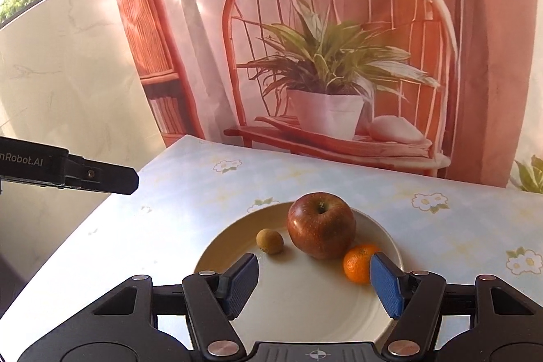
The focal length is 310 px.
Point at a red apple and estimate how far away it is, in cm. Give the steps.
Pixel: (320, 219)
Edges: (287, 225), (355, 225)
Size in the image = 355 - 287 = 68 px
Real size ≈ 6.2 cm
Distance from the camera = focal length * real size / size in the image = 310 * 6.2 / 68 = 28.3 cm
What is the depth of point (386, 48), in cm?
40.2
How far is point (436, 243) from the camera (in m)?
0.294
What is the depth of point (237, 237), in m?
0.313
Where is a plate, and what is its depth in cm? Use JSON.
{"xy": [304, 298], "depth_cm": 25.7}
